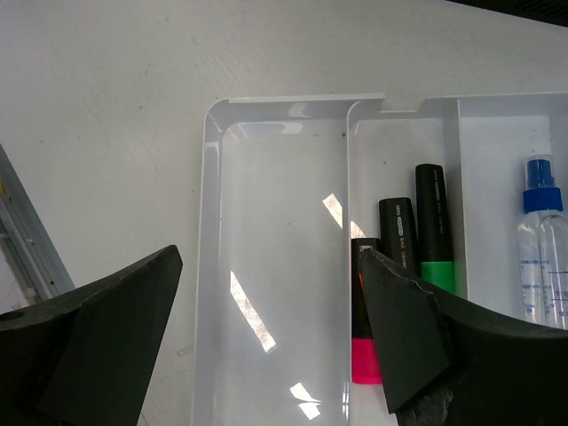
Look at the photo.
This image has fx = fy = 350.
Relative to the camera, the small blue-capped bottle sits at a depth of 238 mm.
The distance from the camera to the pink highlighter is 243 mm.
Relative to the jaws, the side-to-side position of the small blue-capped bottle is 186 mm right.
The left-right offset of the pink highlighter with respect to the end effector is 64 mm right.
